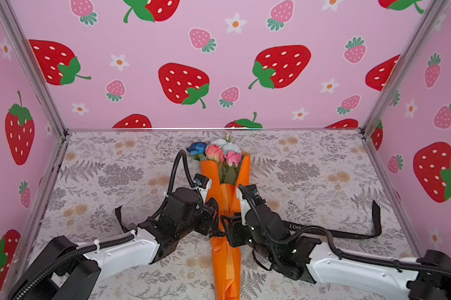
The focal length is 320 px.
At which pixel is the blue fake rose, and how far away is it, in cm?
(198, 147), 111.9 cm
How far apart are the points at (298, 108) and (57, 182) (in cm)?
90.6
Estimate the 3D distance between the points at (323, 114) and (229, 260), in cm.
70.5
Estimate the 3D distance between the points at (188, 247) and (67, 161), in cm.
54.6
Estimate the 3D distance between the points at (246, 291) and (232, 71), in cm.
69.4
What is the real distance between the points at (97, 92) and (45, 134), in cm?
26.0
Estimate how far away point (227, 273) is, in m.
0.837
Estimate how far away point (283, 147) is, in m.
1.197
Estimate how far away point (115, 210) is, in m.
1.012
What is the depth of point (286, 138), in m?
1.227
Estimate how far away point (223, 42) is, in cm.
101.1
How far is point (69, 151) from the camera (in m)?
1.179
